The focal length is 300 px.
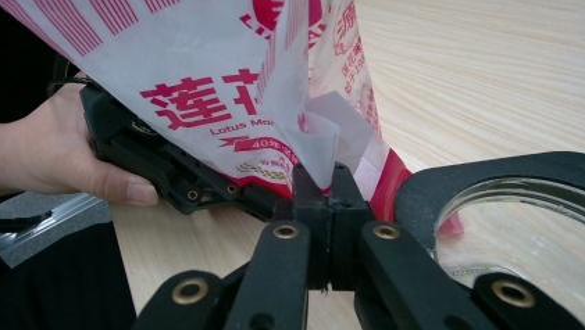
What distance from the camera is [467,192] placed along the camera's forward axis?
0.10 m

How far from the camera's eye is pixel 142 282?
7.62 inches

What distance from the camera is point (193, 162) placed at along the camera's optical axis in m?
0.17

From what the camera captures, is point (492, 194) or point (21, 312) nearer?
point (492, 194)

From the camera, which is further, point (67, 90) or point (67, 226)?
point (67, 226)

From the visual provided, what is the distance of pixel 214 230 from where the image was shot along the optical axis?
21.1cm

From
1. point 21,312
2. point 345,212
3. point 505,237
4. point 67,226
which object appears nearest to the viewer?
point 345,212

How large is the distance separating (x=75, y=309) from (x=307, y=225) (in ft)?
0.94

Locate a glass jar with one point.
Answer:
(510, 228)

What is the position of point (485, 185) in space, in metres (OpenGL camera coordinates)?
(0.067, -0.007, -0.104)

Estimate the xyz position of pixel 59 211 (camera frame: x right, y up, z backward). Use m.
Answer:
(-0.878, -0.175, -1.124)

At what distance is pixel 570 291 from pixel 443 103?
159 millimetres

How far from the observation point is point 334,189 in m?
0.09

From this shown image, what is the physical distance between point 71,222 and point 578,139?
1.35 m

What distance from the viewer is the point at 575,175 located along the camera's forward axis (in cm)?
9.7

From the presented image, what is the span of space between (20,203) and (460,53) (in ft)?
5.20

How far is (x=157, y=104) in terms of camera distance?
0.371ft

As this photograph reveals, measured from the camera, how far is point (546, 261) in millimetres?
156
